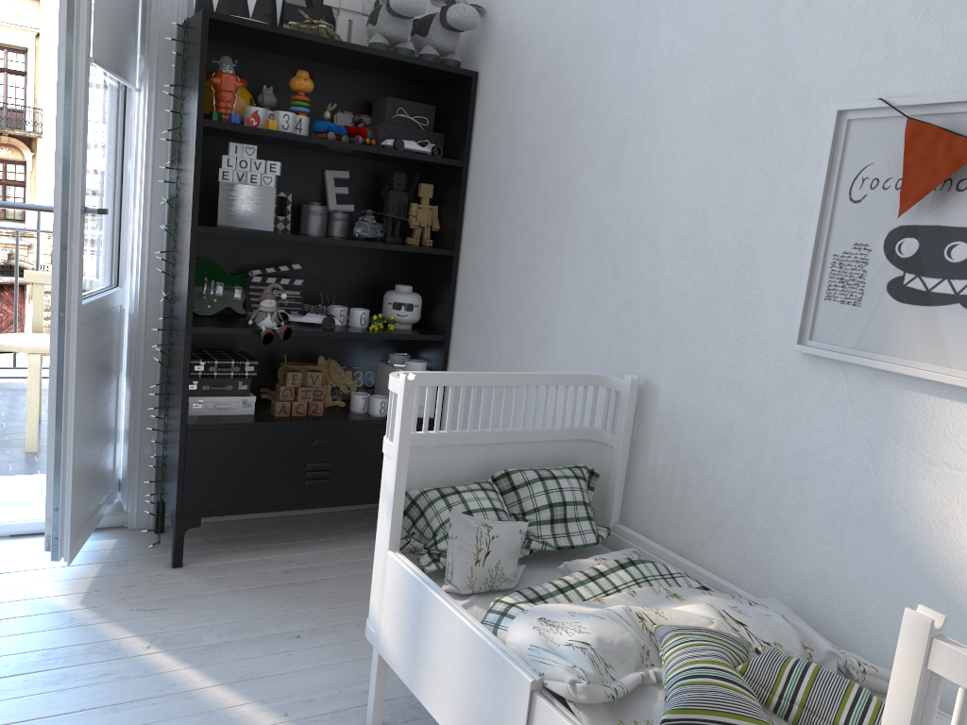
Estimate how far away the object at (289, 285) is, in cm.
289.6
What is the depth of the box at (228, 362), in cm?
276.9
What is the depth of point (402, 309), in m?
2.970
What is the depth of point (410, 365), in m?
3.026
